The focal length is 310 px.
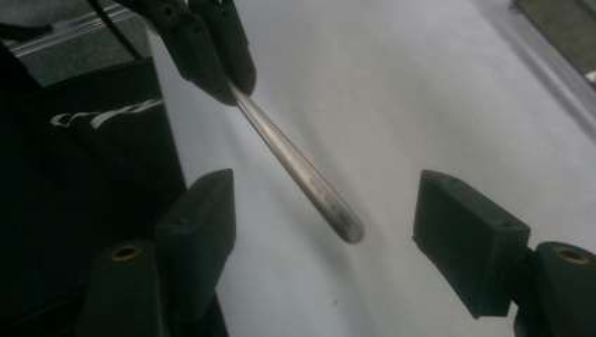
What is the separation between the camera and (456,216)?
0.08m

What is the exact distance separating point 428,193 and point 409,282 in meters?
0.09

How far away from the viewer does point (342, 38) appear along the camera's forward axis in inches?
8.77

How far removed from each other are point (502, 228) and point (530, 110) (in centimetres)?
17.3

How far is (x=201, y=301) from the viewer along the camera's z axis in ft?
0.24

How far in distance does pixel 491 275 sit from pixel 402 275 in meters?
0.10

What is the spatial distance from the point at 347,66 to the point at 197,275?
0.600ft

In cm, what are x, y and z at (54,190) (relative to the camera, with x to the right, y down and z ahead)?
(-16.1, 1.4, 20.0)

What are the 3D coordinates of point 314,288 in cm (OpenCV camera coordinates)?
(0.9, 6.5, 16.6)

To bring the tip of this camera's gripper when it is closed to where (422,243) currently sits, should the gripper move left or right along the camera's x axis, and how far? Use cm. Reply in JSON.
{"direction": "right", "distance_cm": 3.1}

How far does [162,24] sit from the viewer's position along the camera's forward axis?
113mm

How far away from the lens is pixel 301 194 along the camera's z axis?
0.18 meters

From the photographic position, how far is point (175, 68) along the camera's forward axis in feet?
0.73

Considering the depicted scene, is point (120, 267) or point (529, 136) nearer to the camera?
point (120, 267)

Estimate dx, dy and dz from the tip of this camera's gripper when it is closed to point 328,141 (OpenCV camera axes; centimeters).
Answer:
(1.1, -2.4, 8.3)

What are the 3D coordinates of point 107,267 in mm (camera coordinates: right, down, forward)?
(-38, 20, 61)

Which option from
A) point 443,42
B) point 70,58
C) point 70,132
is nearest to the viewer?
point 443,42

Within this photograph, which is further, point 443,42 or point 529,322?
point 443,42

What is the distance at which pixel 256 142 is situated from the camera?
0.650 feet

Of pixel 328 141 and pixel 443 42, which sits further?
pixel 443 42

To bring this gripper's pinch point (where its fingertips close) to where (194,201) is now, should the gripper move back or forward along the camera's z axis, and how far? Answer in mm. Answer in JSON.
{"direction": "back", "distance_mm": 34}

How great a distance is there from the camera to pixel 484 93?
0.20 metres

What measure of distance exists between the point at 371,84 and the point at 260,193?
10.5 centimetres

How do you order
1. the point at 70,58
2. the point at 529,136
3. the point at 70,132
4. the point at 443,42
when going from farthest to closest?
the point at 70,58
the point at 70,132
the point at 443,42
the point at 529,136

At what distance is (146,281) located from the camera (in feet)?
0.19

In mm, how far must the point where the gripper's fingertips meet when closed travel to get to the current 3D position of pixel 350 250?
74

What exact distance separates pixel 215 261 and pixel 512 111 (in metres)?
0.20
